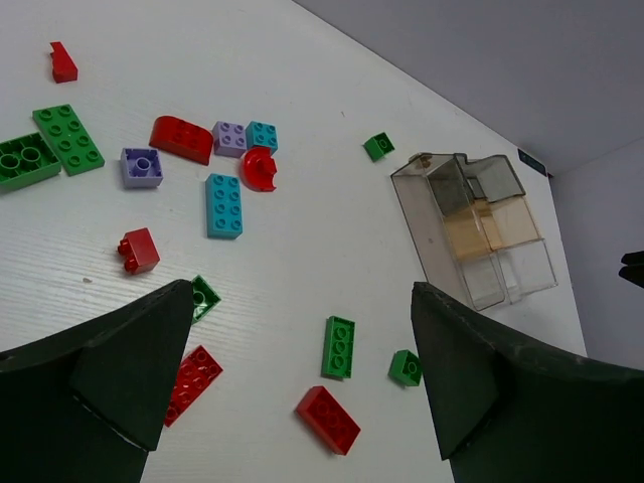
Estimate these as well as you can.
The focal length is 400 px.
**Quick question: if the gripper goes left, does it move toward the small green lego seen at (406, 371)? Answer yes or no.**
no

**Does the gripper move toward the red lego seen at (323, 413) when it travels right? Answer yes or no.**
yes

